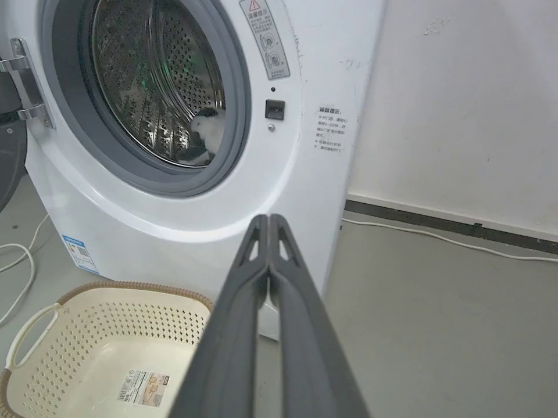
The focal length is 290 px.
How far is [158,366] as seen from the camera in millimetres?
538

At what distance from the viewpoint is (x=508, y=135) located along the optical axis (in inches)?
29.27

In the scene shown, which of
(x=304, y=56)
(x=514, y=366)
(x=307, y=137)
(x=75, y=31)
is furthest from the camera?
(x=514, y=366)

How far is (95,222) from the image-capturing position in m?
0.569

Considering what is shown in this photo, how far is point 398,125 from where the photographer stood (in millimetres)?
812

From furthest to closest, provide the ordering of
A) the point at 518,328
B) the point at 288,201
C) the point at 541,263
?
1. the point at 541,263
2. the point at 518,328
3. the point at 288,201

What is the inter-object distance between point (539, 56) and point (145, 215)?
2.943ft

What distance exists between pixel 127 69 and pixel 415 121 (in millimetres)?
695

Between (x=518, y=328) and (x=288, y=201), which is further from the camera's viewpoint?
(x=518, y=328)

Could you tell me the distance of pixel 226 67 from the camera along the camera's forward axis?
342 mm

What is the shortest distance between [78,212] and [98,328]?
9.55 inches

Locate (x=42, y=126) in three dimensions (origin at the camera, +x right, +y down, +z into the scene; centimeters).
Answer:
(-42.0, -14.8, 49.4)

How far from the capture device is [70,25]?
42.6cm

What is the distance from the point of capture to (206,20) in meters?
0.325

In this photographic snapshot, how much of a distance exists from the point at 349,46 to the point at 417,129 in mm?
605

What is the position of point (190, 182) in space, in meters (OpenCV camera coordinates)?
(-0.139, -0.043, 0.452)

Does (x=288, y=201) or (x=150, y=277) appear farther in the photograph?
(x=150, y=277)

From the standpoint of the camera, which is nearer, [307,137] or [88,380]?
[307,137]

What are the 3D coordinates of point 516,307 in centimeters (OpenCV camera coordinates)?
(59.2, 24.7, 71.1)

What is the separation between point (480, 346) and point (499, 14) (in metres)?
0.719

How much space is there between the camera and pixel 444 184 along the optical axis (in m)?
0.847

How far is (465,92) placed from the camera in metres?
0.726

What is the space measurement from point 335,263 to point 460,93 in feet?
1.709
